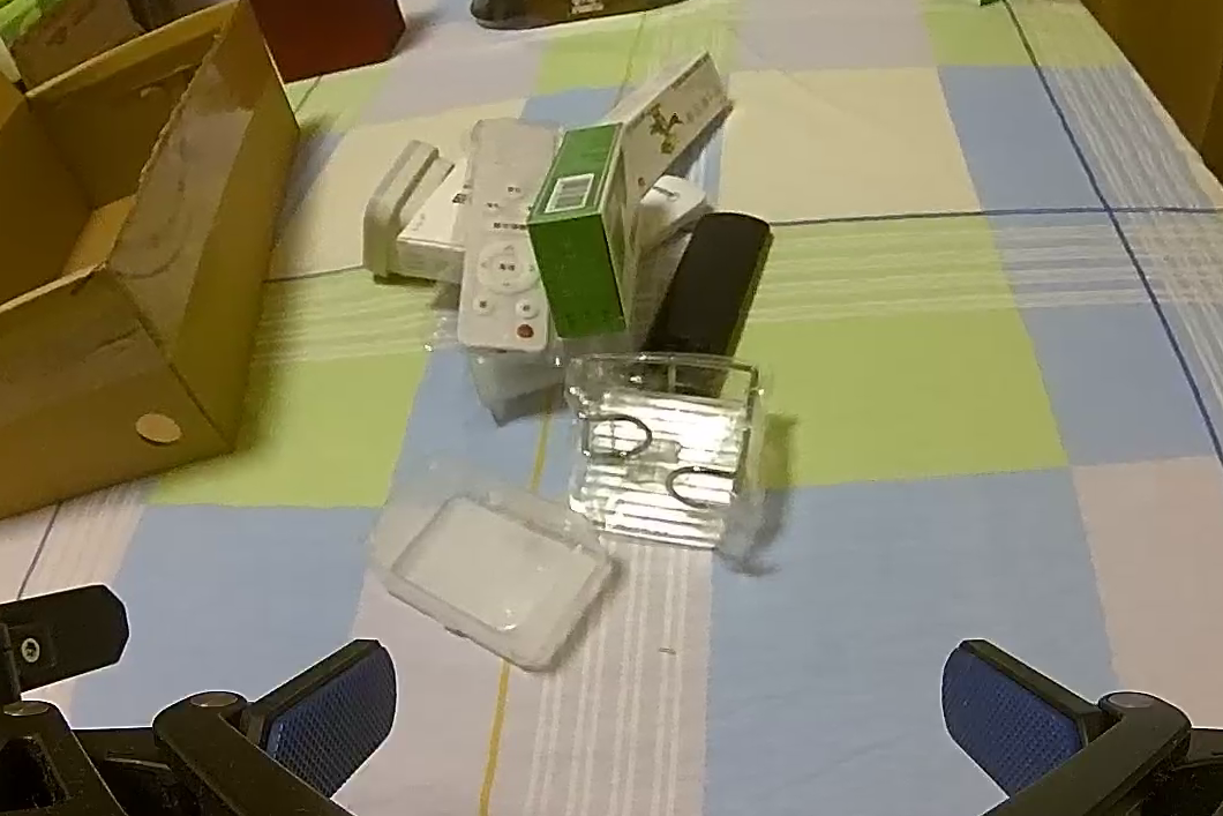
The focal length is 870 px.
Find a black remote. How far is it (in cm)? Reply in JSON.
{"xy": [712, 284], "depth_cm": 41.5}
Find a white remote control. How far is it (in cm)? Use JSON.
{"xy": [501, 289], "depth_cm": 37.4}
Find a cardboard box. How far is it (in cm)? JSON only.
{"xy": [65, 331], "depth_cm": 32.4}
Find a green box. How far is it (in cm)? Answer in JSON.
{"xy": [584, 201], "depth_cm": 33.7}
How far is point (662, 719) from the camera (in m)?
0.292
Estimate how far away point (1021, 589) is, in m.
0.301
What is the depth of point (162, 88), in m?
0.543
